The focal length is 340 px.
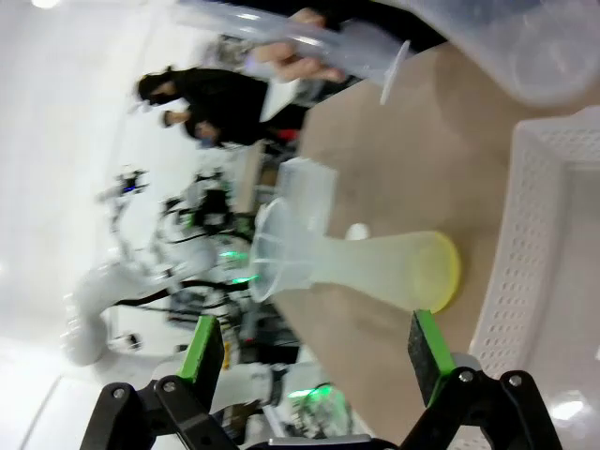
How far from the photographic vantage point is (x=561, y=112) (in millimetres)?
251

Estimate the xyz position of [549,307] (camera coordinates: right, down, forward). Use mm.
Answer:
(224, 70, 245)

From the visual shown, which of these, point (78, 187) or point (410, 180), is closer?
point (410, 180)

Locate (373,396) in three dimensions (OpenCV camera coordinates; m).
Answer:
(0.108, 0.251, 0.466)

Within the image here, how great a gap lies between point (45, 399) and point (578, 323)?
4.102m

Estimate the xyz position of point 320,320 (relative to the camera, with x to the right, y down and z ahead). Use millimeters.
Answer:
(38, 187, 690)

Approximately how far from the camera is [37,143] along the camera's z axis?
3580 millimetres

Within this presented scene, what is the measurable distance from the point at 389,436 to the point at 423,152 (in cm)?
41.2

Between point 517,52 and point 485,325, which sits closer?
point 485,325

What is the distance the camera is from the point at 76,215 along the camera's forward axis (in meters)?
3.947

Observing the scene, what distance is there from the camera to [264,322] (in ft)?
6.850

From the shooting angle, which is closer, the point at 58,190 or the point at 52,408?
the point at 52,408

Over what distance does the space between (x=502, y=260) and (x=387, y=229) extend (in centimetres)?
28.9

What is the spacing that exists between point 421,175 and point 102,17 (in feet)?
16.756

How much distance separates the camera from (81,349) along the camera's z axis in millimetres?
672

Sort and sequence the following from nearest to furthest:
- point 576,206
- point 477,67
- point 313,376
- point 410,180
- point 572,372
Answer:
point 572,372, point 576,206, point 477,67, point 410,180, point 313,376

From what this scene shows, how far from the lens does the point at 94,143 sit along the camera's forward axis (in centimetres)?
384.9

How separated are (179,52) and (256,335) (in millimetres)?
3875

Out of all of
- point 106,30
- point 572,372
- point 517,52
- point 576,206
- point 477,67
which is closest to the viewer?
point 572,372

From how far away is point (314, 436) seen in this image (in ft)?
2.695

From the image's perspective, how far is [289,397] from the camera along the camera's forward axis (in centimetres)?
85.3

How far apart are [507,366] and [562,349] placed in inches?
2.14

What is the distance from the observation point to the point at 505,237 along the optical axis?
0.233 m
